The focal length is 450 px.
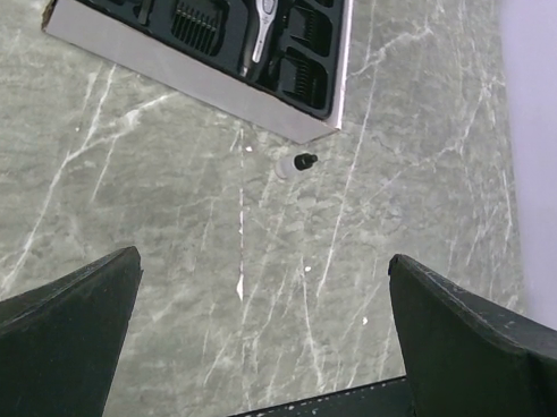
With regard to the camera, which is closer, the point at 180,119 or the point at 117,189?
the point at 117,189

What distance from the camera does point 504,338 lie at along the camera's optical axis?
0.258 ft

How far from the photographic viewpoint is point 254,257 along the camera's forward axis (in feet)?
1.449

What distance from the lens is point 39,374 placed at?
89mm

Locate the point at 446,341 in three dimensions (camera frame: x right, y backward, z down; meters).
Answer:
(0.037, -0.097, 0.029)

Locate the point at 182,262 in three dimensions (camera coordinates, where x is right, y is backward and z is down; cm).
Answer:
(-8.6, -39.4, 4.8)

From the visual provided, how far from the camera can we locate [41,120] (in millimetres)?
338

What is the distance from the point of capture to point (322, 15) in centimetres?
46.9

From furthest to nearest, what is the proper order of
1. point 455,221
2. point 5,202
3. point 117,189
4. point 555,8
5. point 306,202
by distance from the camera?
point 555,8
point 455,221
point 306,202
point 117,189
point 5,202

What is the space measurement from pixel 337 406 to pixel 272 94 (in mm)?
335

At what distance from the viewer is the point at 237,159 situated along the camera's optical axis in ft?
1.456

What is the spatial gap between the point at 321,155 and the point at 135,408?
320 millimetres

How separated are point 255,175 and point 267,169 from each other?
0.016 metres

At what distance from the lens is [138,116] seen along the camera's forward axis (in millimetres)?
387

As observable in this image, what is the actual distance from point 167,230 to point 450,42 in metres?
0.597

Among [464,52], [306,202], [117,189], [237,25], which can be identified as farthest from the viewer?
[464,52]

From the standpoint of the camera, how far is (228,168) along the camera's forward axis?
0.436 metres

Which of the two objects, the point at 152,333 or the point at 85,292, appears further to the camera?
the point at 152,333

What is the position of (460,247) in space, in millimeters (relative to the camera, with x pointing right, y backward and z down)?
(275, -671, 59)

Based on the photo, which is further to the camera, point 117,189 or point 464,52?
point 464,52

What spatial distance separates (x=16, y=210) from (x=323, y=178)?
1.022 feet

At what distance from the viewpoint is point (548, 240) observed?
0.799 m

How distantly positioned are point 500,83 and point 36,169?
809 mm
